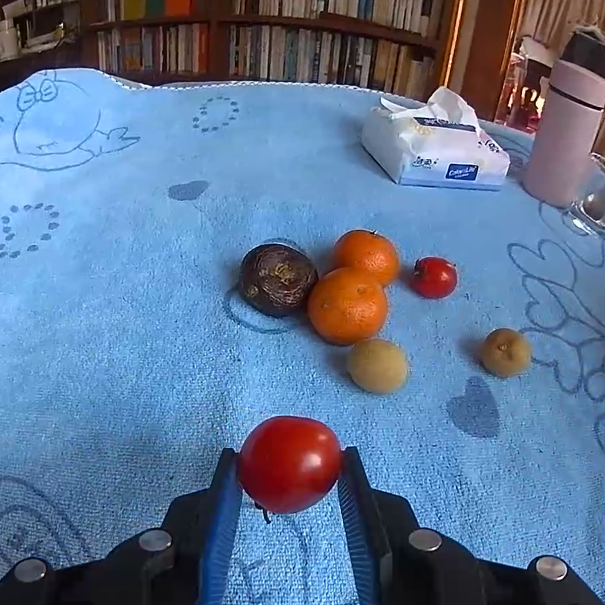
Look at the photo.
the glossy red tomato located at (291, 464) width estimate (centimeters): 2.9
